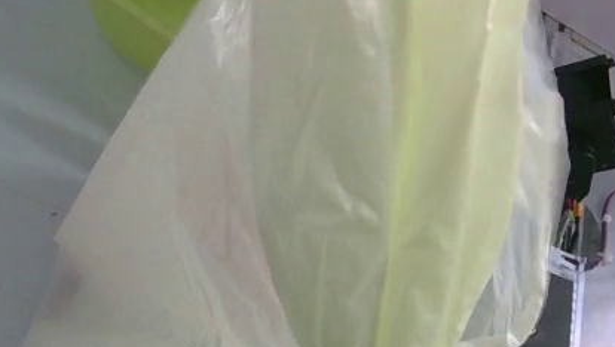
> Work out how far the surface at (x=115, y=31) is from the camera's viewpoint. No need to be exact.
Maybe 50 centimeters.
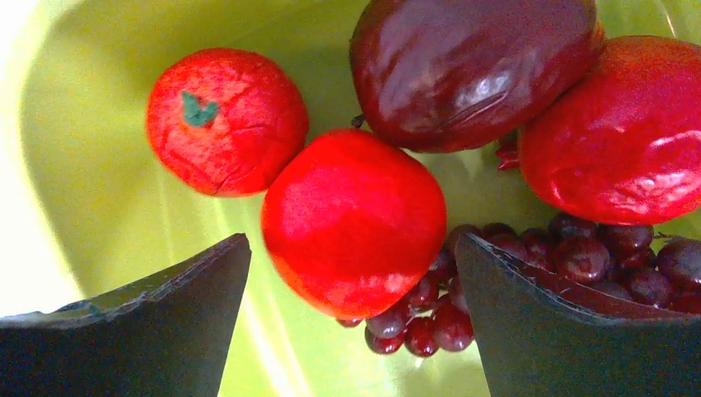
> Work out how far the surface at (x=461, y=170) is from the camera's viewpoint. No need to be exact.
Maybe 19 centimeters.
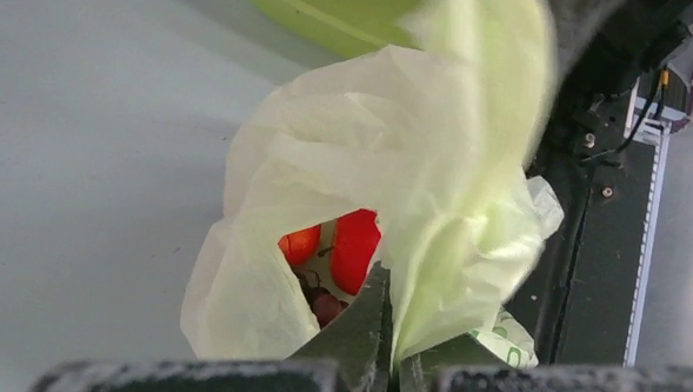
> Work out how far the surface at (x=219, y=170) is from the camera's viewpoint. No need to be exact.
Maybe 49 centimeters.
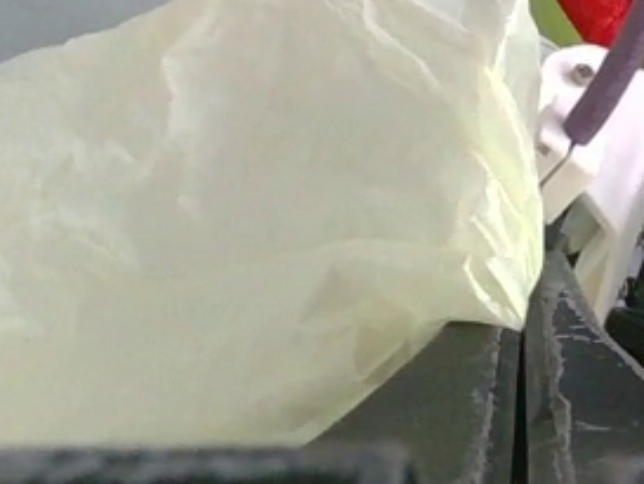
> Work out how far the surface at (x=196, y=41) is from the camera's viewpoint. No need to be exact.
Maybe 17 centimeters.
